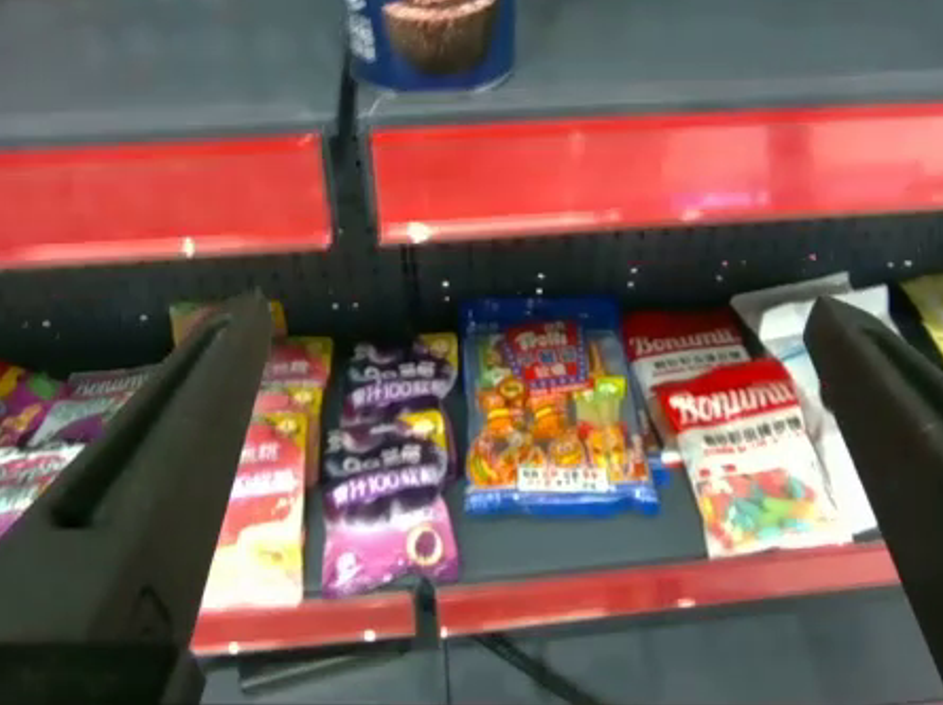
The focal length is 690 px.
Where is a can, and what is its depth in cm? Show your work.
Location: (429, 1)
Endpoints: (348, 23), (513, 23)
Size in the image = 513 − 348 = 165 px
Real size ≈ 6.0 cm
Depth = focal length × real size / size in the image = 690 × 6.0 / 165 = 25.1 cm
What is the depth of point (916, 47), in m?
0.273
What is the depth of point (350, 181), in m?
0.258
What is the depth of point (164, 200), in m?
0.249
